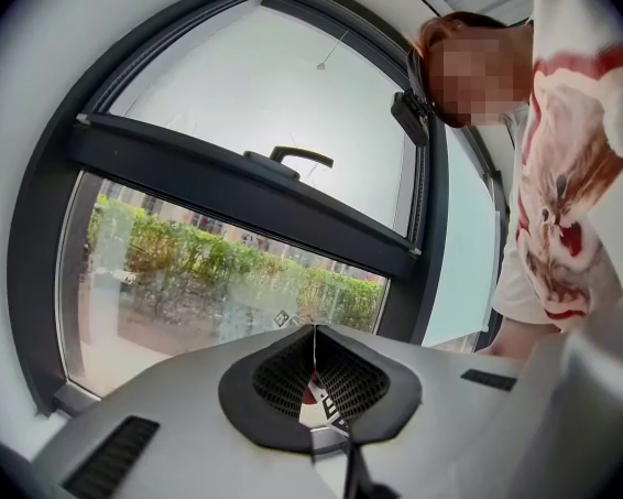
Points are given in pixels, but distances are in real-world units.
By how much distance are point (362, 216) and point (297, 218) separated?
0.138 m

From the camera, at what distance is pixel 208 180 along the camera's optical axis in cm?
22.2

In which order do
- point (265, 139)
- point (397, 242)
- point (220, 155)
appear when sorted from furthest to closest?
point (397, 242), point (265, 139), point (220, 155)

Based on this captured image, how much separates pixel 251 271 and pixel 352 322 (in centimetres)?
31.1

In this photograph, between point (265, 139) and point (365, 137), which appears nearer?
point (265, 139)

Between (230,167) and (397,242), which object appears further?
(397,242)

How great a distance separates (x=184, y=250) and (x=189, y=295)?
9.5 centimetres

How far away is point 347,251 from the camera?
0.331 metres

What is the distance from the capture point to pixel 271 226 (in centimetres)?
27.0

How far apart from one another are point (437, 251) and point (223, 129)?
22.93 inches

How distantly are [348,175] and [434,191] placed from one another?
26.6 cm

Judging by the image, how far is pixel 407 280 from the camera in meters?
0.410

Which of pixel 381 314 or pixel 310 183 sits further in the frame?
pixel 381 314

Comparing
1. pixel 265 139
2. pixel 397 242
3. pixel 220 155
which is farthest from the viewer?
pixel 397 242

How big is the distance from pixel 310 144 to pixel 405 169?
32.6 centimetres

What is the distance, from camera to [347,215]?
31.1 cm

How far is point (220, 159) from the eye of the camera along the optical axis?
220 millimetres

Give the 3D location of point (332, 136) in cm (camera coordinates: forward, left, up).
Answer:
(36.8, -5.4, 28.7)

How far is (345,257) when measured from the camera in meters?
0.339

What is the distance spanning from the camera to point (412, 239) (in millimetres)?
401

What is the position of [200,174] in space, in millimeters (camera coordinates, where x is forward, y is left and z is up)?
(216, 172, 115)

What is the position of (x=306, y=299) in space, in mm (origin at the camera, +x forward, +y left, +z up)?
(390, 12, -119)

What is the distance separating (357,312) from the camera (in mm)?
449
